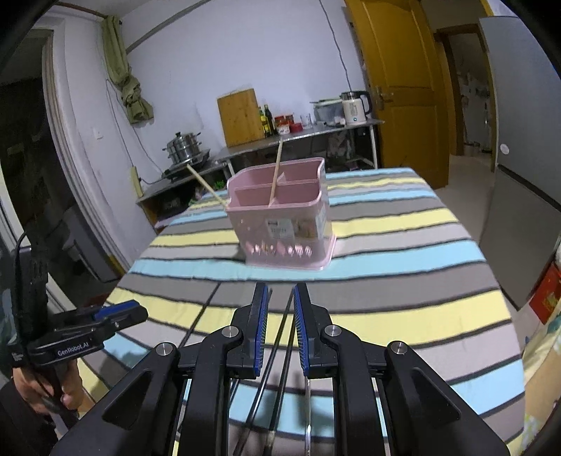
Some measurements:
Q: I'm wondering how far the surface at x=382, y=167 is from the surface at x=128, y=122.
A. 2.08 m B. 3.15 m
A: A
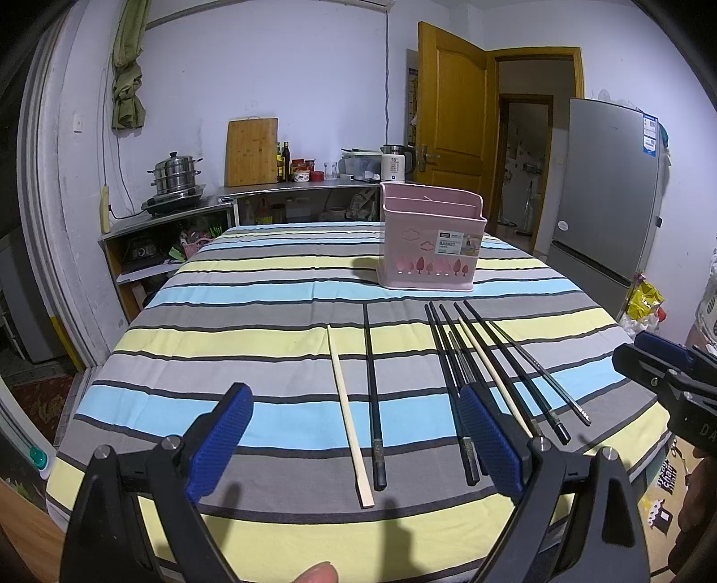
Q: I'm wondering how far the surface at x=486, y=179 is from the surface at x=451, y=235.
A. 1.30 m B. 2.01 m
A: B
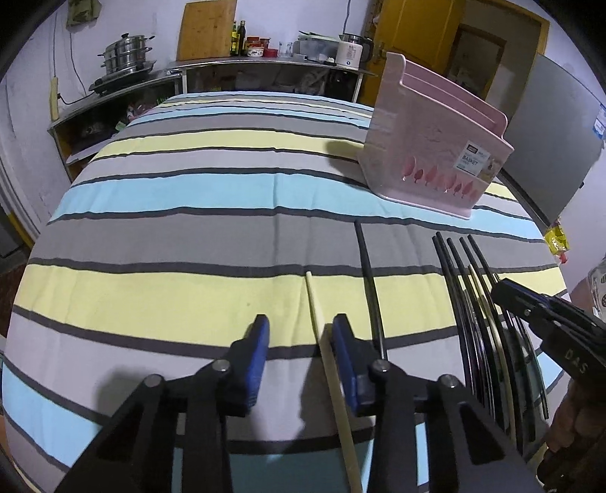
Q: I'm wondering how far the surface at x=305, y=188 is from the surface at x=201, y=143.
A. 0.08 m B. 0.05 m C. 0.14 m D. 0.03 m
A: C
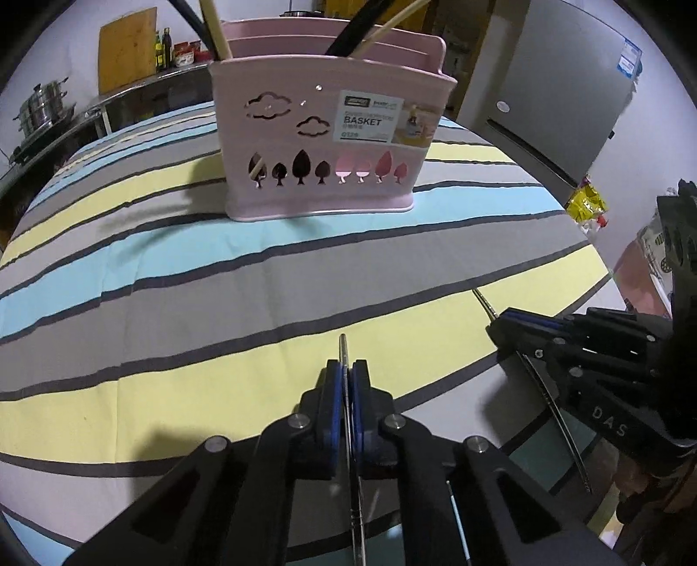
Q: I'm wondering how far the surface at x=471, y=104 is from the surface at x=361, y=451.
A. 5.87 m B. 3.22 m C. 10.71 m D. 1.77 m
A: B
